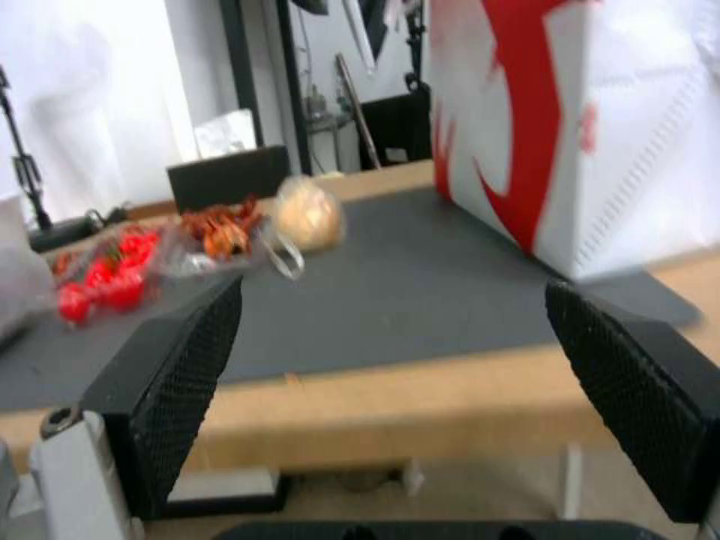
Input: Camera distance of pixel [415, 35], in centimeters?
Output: about 184.2 cm
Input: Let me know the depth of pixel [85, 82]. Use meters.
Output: about 0.808 m
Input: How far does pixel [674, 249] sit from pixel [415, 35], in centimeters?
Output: about 183.7 cm
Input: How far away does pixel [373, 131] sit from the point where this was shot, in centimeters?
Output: about 271.2 cm
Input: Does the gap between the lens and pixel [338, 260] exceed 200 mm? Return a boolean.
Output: true
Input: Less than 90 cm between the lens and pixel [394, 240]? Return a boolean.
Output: true
